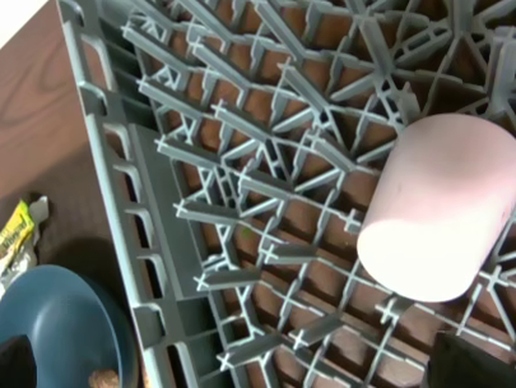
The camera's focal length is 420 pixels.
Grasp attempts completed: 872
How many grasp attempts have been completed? A total of 872 grasp attempts have been completed.
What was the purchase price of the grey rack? The purchase price of the rack cannot be determined from the photo.
Tell me the distance from the viewpoint to the pink cup at pixel (444, 207). A rough figure will do. around 20 cm
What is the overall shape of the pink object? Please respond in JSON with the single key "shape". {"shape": "cylindrical"}
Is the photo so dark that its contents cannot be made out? No, the lighting is sufficient for the contents of the photo to be made out.
